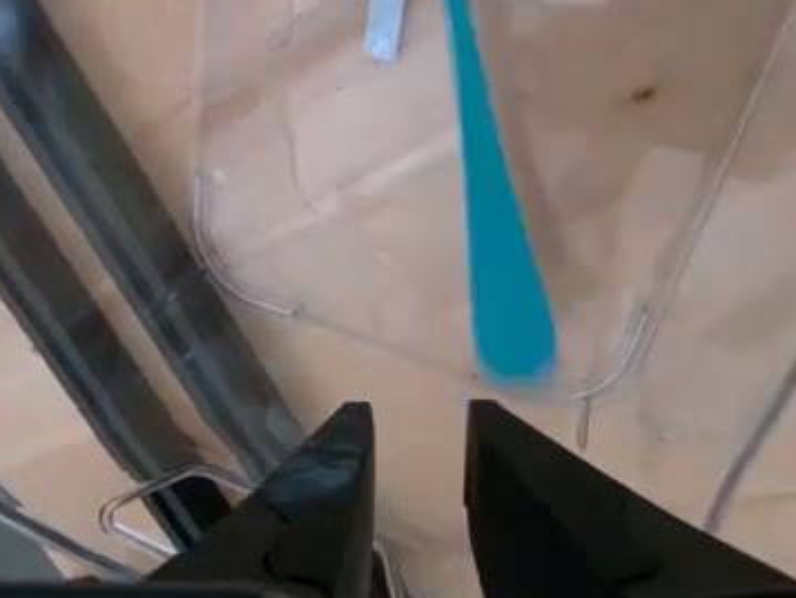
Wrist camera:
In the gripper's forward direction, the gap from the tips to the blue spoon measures 107 mm.
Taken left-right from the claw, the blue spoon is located 38 mm to the right.
